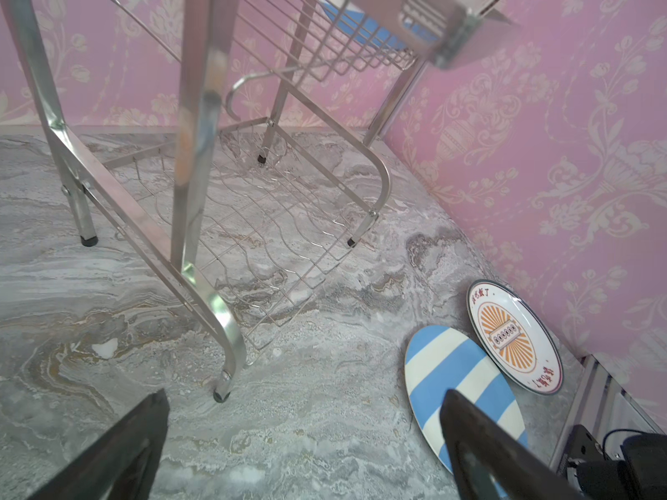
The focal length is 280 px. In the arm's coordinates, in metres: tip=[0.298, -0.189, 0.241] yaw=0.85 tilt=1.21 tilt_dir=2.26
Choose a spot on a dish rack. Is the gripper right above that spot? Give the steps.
Dish rack: pixel (241, 223)
Spot straight below the gripper: (208, 466)
Error right in the picture ≈ -0.011 m (measured parallel to the ground, though from here the point appears right of the landing spot)
Error up in the picture ≈ 0.286 m
Picture right, in the arm's axes = (cos(yaw), sin(yaw)) = (cos(0.85), sin(0.85)) = (0.660, 0.751)
Picture up, in the arm's axes = (-sin(yaw), cos(yaw)) = (-0.751, 0.660)
Move = error right * picture right + error up * picture up = -0.011 * (0.660, 0.751) + 0.286 * (-0.751, 0.660) = (-0.222, 0.180) m
Goal = tip + move = (0.298, -0.189) + (-0.222, 0.180) = (0.076, -0.009) m
Distance to move = sqrt((-0.222)^2 + 0.180^2) = 0.286 m
Lined up (within 0.02 m)? 0.286 >= 0.02, so no
